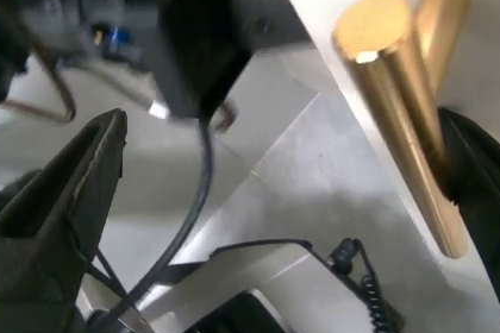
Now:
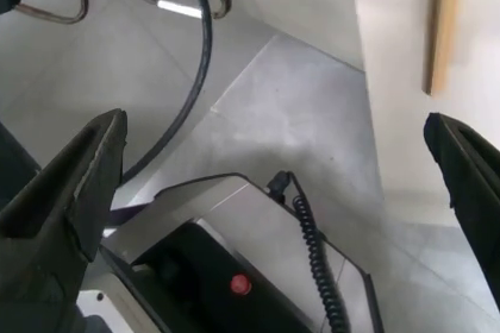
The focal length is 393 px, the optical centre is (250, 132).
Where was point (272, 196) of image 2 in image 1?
[335, 271]
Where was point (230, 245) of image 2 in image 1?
[286, 323]
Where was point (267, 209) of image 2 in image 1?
[330, 287]
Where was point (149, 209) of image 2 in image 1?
[204, 270]
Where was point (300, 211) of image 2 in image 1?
[367, 290]
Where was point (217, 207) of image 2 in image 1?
[275, 278]
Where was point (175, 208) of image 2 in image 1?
[231, 274]
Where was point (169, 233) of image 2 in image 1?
[224, 302]
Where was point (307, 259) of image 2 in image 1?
out of view
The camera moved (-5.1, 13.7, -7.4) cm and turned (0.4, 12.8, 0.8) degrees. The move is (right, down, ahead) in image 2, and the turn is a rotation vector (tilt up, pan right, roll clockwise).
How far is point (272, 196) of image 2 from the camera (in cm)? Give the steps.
Same point in image 1: (335, 271)
Lens distortion: small
Corrected for the turn = (335, 271) rotated by (-0.4, -12.8, -0.8) degrees = (248, 270)
Disparity in y = 270 - 196 = 74 px
Pixels from centre = 270 - 132 = 138 px
Depth = (focal length · move down - pixels from centre · move ahead) / disparity = (393 · 13.7 - 138 · (-7.4)) / 74 = (5384.1 - (-1021.2)) / 74 = 6405.3 / 74 = 86.6 cm
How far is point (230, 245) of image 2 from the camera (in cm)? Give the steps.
Same point in image 1: (286, 323)
Lens distortion: small
Corrected for the turn = (286, 323) rotated by (-0.4, -12.8, -0.8) degrees = (200, 327)
Disparity in y = 327 - 245 = 82 px
Pixels from centre = 327 - 132 = 195 px
Depth = (focal length · move down - pixels from centre · move ahead) / disparity = (393 · 13.7 - 195 · (-7.4)) / 82 = (5384.1 - (-1443)) / 82 = 6827.1 / 82 = 83.3 cm
